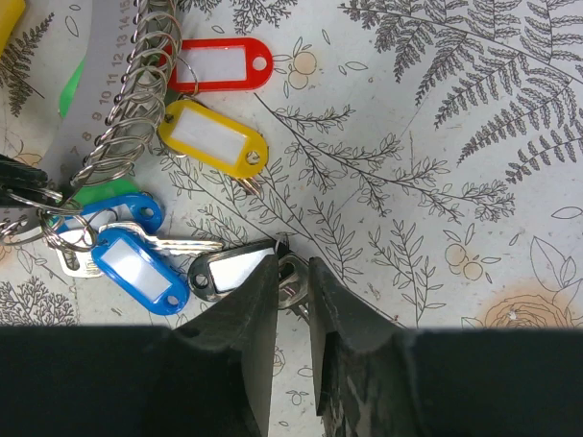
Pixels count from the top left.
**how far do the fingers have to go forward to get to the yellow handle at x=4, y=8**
8.7 cm

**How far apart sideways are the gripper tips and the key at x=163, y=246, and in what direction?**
5.8 cm left

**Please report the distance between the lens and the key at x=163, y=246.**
16.9 cm

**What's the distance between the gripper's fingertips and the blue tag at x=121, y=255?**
7.6 cm

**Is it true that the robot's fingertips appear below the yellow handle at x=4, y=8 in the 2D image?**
yes

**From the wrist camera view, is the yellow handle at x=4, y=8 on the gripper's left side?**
yes

